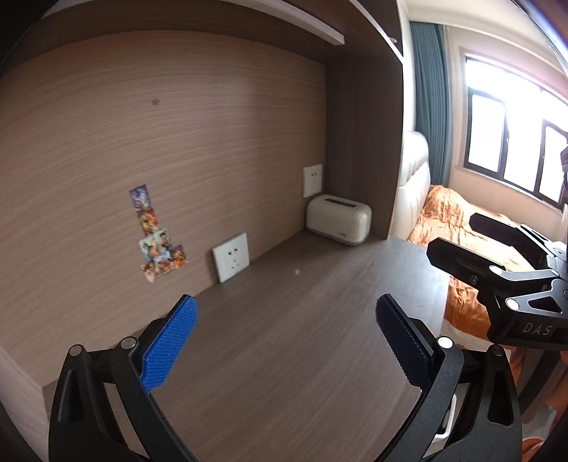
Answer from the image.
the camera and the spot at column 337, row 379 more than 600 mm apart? no
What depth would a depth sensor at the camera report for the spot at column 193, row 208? The distance from the camera to the spot at column 193, row 208 is 353 mm.
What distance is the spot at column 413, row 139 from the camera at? The spot at column 413, row 139 appears at a camera distance of 1021 mm.
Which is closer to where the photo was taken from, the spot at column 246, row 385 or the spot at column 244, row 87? The nearer to the camera, of the spot at column 246, row 385 and the spot at column 244, row 87, is the spot at column 246, row 385.
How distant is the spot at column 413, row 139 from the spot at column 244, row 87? The direct distance between the spot at column 244, row 87 and the spot at column 413, row 139 works out to 1117 mm.
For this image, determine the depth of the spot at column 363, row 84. The depth of the spot at column 363, row 84 is 443 mm.
